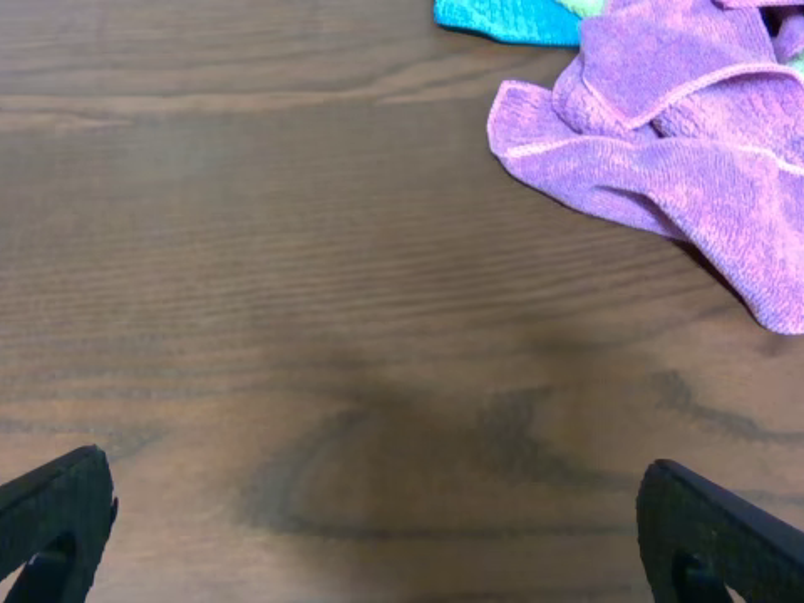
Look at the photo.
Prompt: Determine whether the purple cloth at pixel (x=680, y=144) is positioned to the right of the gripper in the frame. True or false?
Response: true

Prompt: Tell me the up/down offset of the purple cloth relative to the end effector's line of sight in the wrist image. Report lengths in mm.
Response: Go 34 mm up.

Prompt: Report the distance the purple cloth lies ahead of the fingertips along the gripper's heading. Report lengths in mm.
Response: 175 mm in the pointing direction.

